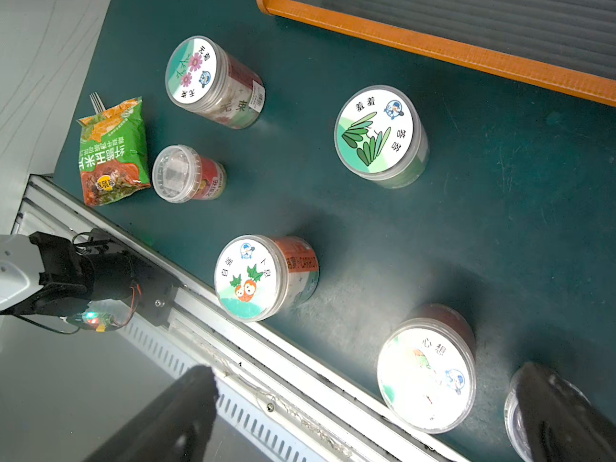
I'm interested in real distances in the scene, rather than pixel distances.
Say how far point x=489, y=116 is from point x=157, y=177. Around 17 inches.
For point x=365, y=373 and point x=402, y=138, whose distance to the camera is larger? Point x=365, y=373.
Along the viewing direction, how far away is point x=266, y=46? Around 18 inches.
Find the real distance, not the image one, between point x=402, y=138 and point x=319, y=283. Around 8 inches.
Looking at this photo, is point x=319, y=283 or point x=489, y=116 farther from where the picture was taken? Point x=319, y=283.
